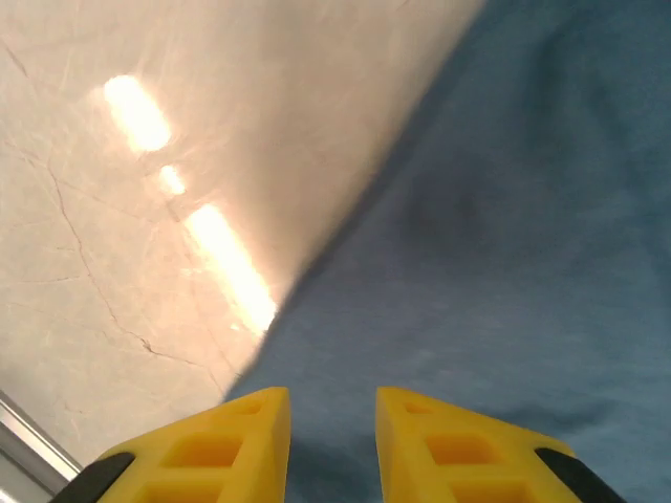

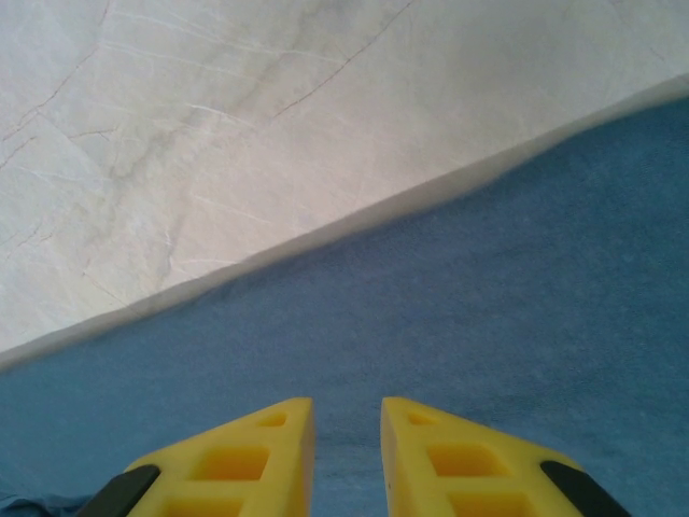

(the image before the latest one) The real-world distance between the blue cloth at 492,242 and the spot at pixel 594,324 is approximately 2 in.
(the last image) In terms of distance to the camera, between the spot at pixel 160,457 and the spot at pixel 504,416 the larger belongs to the spot at pixel 504,416.
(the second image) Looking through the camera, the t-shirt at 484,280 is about 5 in away.
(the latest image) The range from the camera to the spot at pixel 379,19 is 5 in.
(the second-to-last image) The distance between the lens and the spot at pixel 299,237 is 4 in.
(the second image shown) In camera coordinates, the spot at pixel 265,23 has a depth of 5 in.
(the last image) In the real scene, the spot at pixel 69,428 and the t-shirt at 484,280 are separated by 11 in, point to point.
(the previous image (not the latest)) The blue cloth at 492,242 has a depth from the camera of 4 in.
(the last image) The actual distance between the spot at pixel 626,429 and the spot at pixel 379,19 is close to 6 in.
